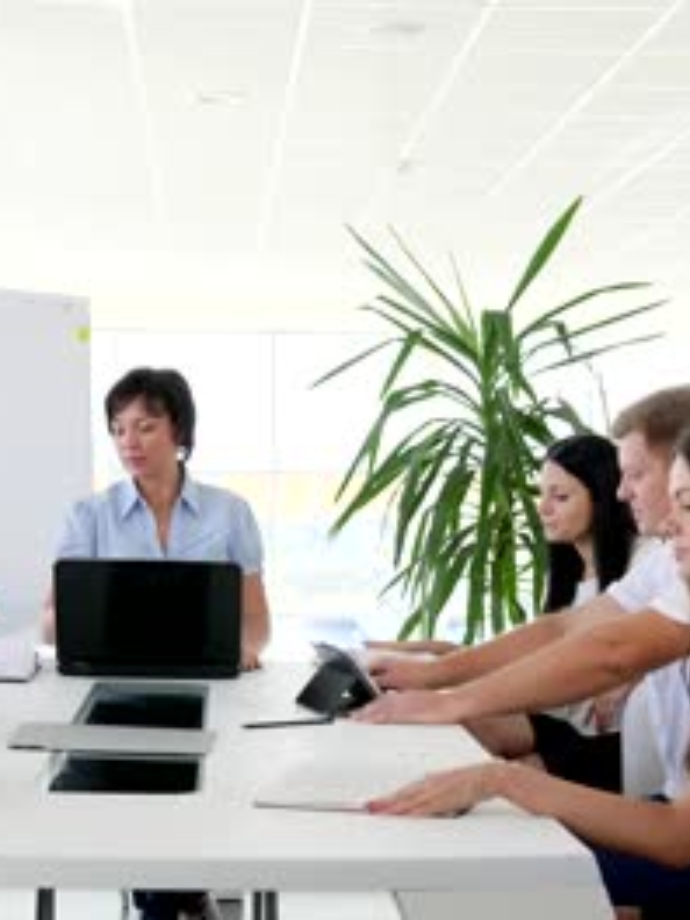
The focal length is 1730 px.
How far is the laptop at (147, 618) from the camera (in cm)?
337.9
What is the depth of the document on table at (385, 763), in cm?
216.6
